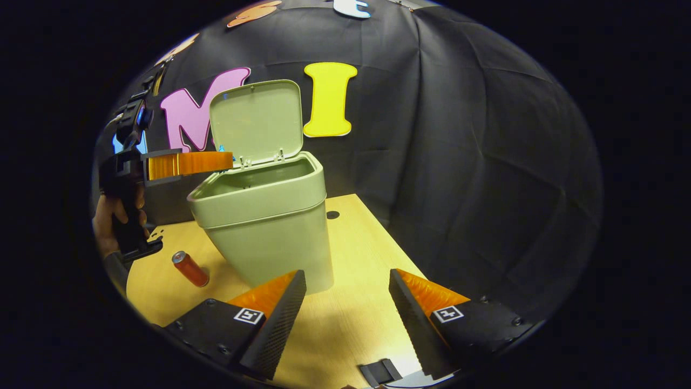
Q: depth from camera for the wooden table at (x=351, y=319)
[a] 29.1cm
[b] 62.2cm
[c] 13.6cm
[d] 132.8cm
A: [a]
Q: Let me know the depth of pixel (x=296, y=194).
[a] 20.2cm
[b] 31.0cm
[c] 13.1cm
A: [a]
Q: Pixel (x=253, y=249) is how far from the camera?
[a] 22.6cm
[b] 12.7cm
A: [a]
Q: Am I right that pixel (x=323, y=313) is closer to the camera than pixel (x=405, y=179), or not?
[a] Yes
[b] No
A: [a]
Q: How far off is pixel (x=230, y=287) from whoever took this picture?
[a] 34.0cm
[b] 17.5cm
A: [a]
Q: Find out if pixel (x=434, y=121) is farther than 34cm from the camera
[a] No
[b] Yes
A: [b]
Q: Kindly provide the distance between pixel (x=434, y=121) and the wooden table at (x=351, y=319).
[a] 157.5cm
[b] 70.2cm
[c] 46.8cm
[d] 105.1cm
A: [b]
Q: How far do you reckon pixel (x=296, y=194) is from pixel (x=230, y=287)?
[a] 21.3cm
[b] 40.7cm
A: [b]
